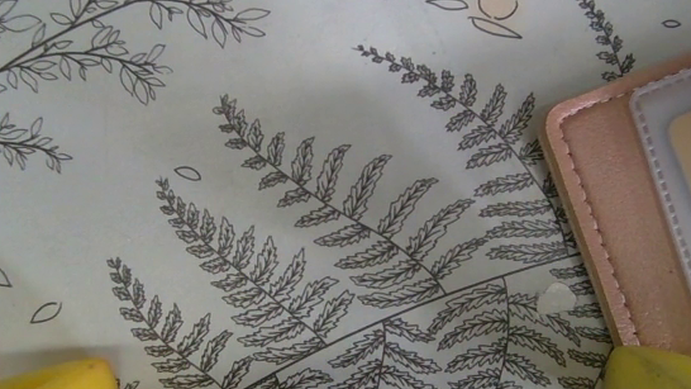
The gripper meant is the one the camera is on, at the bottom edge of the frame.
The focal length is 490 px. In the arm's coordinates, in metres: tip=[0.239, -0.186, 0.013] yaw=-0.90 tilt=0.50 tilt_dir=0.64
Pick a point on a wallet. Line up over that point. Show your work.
Wallet: at (647, 151)
Where the gripper would land: (359, 375)
Gap right in the picture ~ 0.052 m
Gap up in the picture ~ 0.042 m
Picture right, in the arm's axes = (cos(yaw), sin(yaw)) = (cos(-0.90), sin(-0.90)) = (0.622, -0.783)
Picture up, in the arm's axes = (-sin(yaw), cos(yaw)) = (0.783, 0.622)
Move = gap right * picture right + gap up * picture up = 0.052 * (0.622, -0.783) + 0.042 * (0.783, 0.622) = (0.065, -0.015) m
Goal = tip + move = (0.239, -0.186) + (0.065, -0.015) = (0.304, -0.201) m
Length of the move = sqrt(0.065**2 + (-0.015)**2) = 0.067 m
Already lined up (within 0.02 m)? 0.067 >= 0.02, so no
